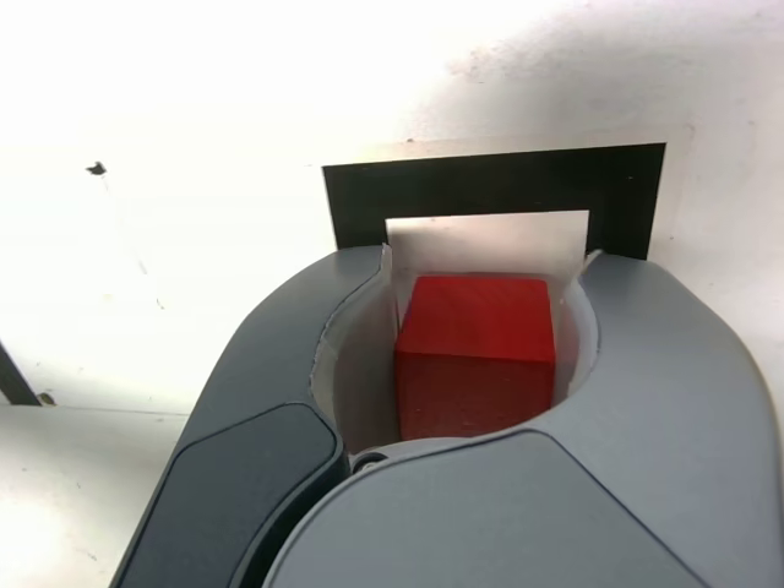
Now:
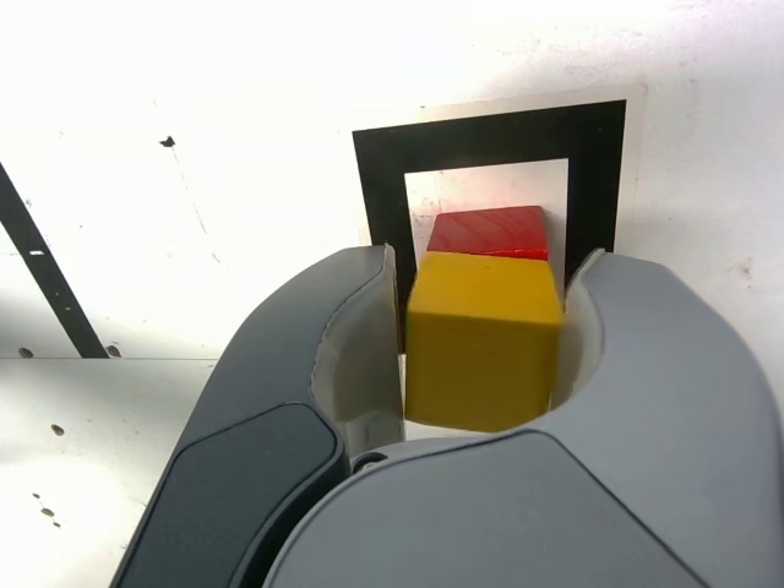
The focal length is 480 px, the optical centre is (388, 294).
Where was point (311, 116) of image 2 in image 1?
[273, 146]
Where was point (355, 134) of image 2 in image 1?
[326, 169]
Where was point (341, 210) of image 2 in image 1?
[309, 257]
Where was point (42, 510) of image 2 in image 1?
out of view
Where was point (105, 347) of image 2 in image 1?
[37, 394]
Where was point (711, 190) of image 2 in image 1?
[761, 254]
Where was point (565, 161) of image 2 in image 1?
[585, 213]
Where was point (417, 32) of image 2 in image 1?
[405, 48]
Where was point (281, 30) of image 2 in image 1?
[233, 38]
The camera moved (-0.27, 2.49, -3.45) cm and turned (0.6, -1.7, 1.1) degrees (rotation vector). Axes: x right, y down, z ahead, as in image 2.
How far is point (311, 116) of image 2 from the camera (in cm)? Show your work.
Same point in image 1: (273, 146)
Lens distortion: small
With the camera's turn undone = (273, 146) rotated by (-0.6, 1.7, -1.1) degrees = (286, 155)
Disparity in y = 155 - 116 = 39 px
Pixels from centre = 155 - 294 = -139 px
Depth = (focal length × move down - pixels from centre × move ahead) / disparity = (480 × 2.49 - (-139) × (-3.45)) / 39 = (1195.2 - 479.55) / 39 = 715.65 / 39 = 18.3 cm
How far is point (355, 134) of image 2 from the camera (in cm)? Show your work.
Same point in image 1: (326, 169)
Lens distortion: small
With the camera's turn undone = (326, 169) rotated by (-0.6, 1.7, -1.1) degrees = (338, 176)
Disparity in y = 176 - 134 = 42 px
Pixels from centre = 176 - 294 = -118 px
Depth = (focal length × move down - pixels from centre × move ahead) / disparity = (480 × 2.49 - (-118) × (-3.45)) / 42 = (1195.2 - 407.1) / 42 = 788.1 / 42 = 18.8 cm
